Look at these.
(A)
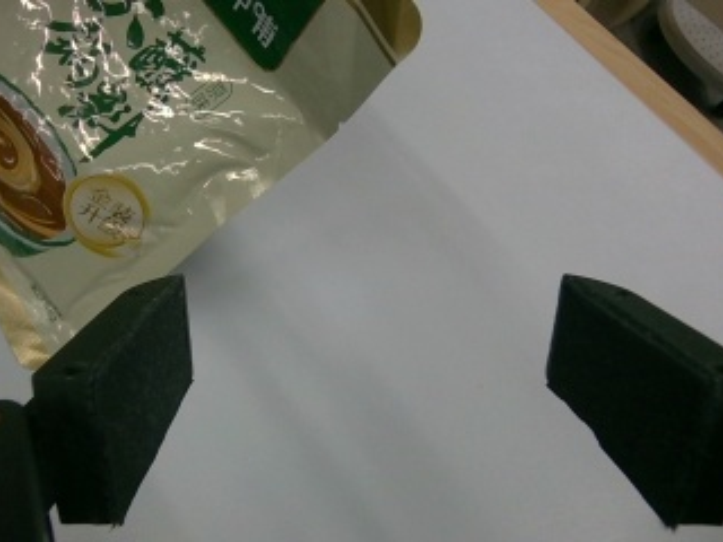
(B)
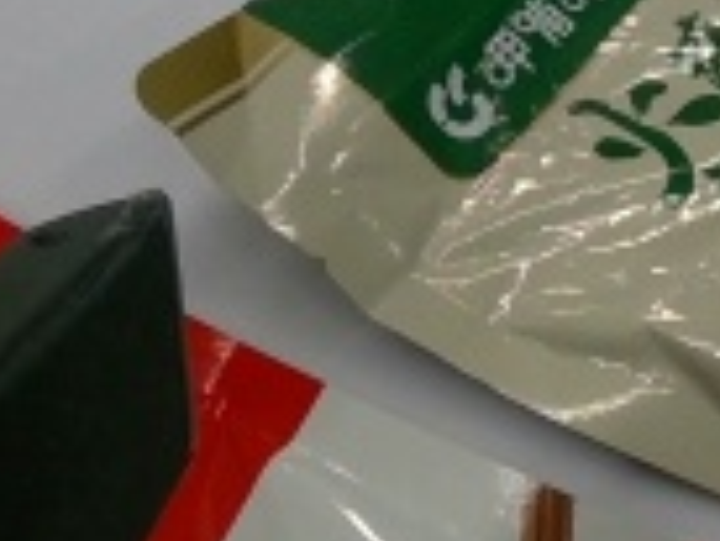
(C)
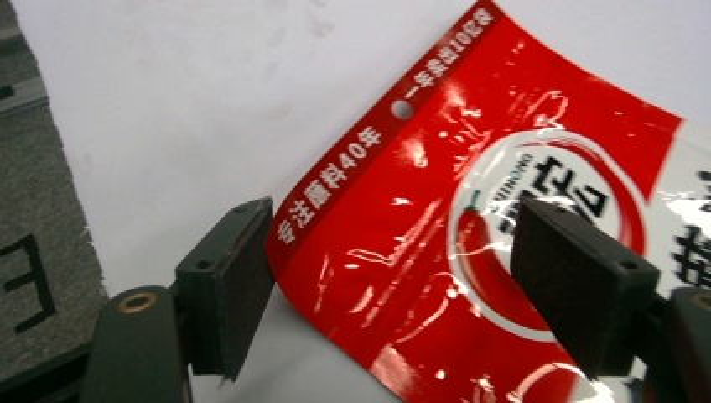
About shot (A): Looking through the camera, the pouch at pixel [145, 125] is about 0.159 m away.
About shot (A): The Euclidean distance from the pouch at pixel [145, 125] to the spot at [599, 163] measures 0.271 m.
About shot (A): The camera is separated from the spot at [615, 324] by 0.083 m.
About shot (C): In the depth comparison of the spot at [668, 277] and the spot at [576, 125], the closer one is the spot at [668, 277].
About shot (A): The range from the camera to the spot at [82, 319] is 0.173 m.
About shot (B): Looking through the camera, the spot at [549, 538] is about 0.149 m away.
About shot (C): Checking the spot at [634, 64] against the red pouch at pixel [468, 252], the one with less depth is the red pouch at pixel [468, 252].
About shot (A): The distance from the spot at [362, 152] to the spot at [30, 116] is 0.153 m.
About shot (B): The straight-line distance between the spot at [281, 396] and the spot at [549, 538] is 0.046 m.
